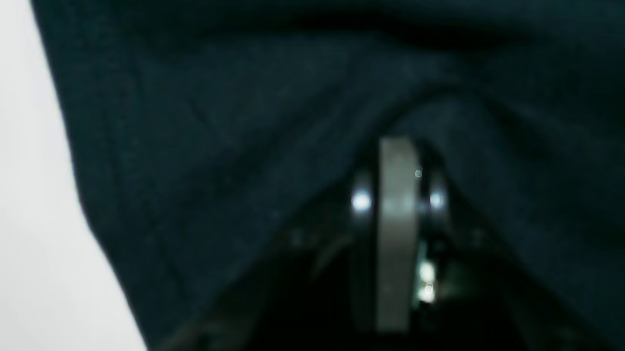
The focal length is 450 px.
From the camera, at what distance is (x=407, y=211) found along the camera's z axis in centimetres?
9.2

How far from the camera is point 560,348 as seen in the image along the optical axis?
5.7 cm

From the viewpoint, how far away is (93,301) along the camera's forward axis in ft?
0.437

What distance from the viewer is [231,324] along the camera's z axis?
6.7 centimetres
